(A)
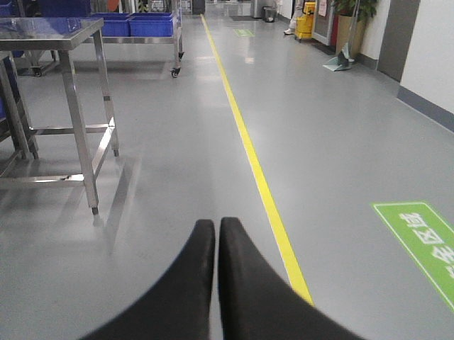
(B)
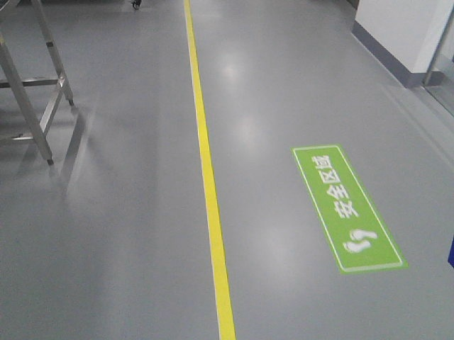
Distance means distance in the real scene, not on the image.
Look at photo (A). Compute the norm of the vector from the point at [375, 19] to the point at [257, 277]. about 448 centimeters
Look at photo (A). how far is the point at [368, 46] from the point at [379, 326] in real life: about 368 centimeters
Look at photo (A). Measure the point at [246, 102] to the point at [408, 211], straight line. about 166 centimeters
